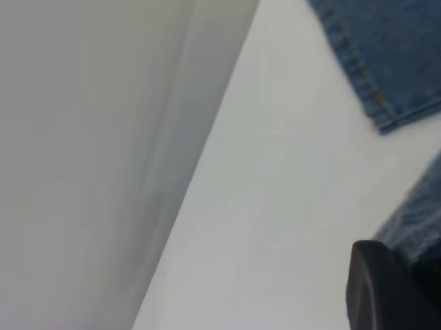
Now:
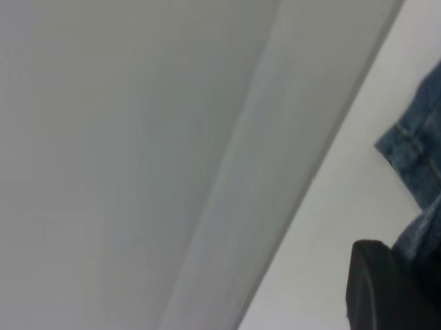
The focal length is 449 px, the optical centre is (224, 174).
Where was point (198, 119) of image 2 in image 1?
out of view
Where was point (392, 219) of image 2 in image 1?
[291, 8]
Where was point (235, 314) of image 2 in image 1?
[200, 110]
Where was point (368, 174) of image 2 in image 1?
out of view
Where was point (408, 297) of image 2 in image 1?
on the gripper
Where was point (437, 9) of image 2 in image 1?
out of view
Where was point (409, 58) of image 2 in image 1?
out of view
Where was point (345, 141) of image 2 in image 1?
out of view
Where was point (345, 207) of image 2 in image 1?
[265, 9]
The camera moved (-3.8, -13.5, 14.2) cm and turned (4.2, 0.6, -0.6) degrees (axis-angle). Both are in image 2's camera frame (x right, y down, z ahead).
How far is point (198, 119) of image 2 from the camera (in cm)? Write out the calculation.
In image 1: out of view, so can't triangulate
Depth by eye ≈ 30.6 cm
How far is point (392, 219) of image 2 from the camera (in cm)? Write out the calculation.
In image 1: (291, 8)
Lens distortion: small
Without the rotation = (291, 8) rotated by (-4.2, -0.6, 0.6) degrees = (286, 45)
Disparity in y = 45 - 219 = -174 px
Pixels from centre = 45 - 174 = -129 px
Depth = (focal length × move down - pixels from centre × move ahead) / disparity = (449 × (-13.5) - (-129) × 14.2) / (-174) = (-6061.5 - (-1831.8)) / (-174) = -4229.7 / (-174) = 24.3 cm
